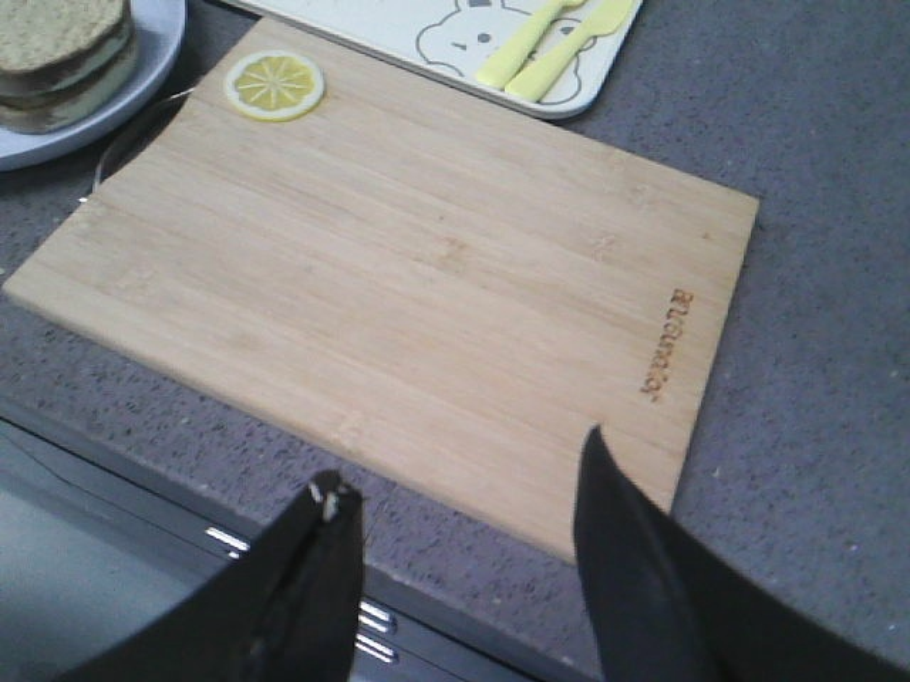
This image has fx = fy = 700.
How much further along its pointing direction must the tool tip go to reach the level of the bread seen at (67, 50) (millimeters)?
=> About 313 mm.
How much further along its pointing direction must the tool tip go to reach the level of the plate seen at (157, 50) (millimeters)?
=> About 360 mm.
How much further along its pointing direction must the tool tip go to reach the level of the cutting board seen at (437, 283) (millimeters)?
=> About 243 mm.
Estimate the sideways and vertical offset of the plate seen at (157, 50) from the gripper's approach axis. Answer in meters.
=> Go 0.184 m left and 0.076 m up.
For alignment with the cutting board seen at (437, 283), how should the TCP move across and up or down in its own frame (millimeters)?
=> Shift 12 mm left and 35 mm down.
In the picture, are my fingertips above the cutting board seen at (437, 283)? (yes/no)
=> No.
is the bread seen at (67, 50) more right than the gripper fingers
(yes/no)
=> No.
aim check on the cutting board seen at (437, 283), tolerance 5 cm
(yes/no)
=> Yes.
